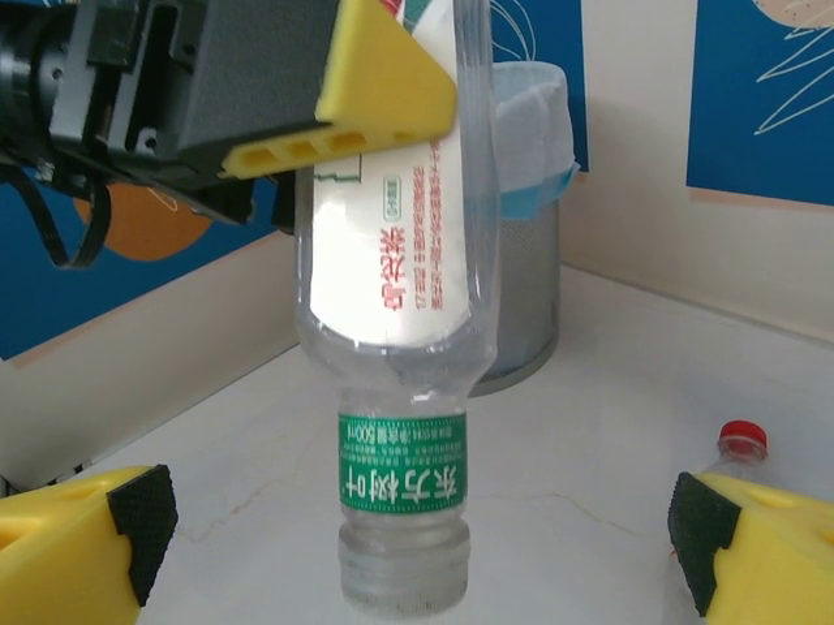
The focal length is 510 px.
Q1. Quick one: gripper-relative move to the white label at x=391, y=248, all three components?
A1. 0.8 cm left / 2.7 cm up / 6.0 cm forward

